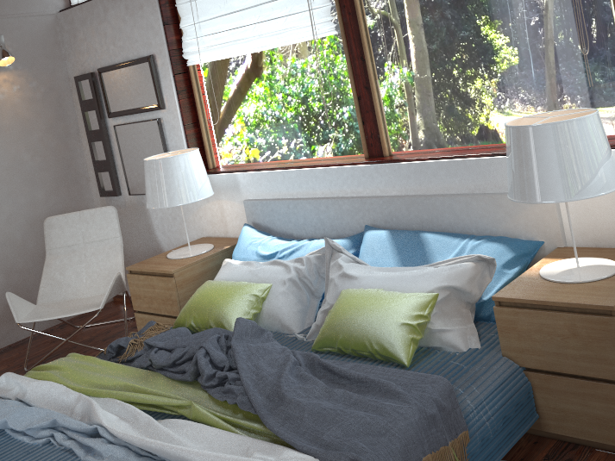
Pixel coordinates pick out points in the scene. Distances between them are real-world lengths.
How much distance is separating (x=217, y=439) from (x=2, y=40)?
11.8 feet

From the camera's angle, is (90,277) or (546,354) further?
(90,277)

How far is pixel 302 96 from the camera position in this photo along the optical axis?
417 centimetres

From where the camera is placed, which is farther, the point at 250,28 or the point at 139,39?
the point at 139,39

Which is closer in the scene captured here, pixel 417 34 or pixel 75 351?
pixel 417 34

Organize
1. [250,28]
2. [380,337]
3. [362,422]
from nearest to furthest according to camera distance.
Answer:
1. [362,422]
2. [380,337]
3. [250,28]

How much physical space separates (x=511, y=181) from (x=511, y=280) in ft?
1.70

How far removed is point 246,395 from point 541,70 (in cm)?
184

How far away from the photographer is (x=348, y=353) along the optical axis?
3096mm

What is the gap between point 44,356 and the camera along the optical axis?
15.7ft

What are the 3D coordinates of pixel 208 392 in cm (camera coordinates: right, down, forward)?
(-35, 56, 279)

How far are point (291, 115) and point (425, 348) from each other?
1701mm

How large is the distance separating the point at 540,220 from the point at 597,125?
662 mm

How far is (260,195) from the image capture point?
441 cm

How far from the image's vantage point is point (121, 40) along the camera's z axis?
4861 mm

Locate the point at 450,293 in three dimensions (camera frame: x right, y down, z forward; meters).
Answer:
(0.56, 0.24, 3.12)

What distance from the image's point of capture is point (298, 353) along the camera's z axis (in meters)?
2.89

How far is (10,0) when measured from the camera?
501 centimetres

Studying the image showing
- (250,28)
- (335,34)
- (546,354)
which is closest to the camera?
(546,354)

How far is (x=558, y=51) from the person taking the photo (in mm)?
3189

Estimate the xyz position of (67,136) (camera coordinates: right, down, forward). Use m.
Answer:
(-1.76, -0.68, 5.40)

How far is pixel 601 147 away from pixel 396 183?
1.20 meters

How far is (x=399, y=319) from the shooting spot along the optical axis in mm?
2979
